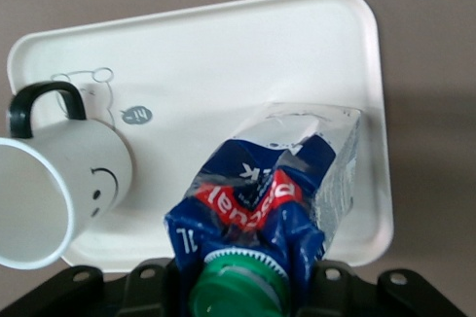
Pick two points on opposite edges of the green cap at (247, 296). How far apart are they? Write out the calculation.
Real size ≈ 2.9 cm
Endpoints: (190, 296), (288, 296)
Size in pixels = 288 − 190 = 98 px
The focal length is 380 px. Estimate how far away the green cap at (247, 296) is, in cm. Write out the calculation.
Distance = focal length × real size ÷ size in pixels = 380 × 2.9 ÷ 98 = 11.2 cm
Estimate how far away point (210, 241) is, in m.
0.118
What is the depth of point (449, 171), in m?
0.289
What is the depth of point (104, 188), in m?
0.283
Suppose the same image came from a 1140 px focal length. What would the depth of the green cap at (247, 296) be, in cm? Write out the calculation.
Distance = focal length × real size ÷ size in pixels = 1140 × 2.9 ÷ 98 = 33.7 cm
